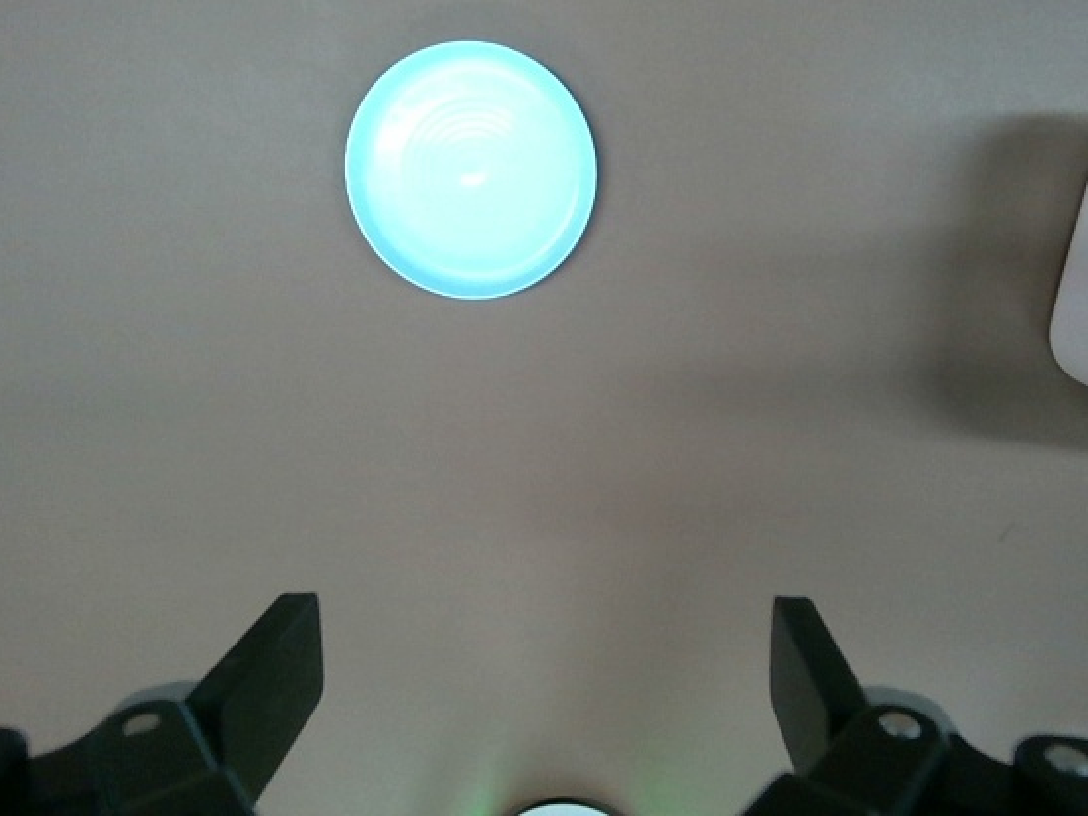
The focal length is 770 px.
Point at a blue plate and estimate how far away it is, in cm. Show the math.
Pixel: (472, 154)
Edge pixels: (471, 42), (471, 298)
Size in pixels = 298 - 42 = 256 px
Actual size ≈ 18.7 cm
Depth = focal length * actual size / size in pixels = 770 * 18.7 / 256 = 56.2 cm
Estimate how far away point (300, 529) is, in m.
0.65
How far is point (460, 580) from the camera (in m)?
0.66
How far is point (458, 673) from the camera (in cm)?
67.6
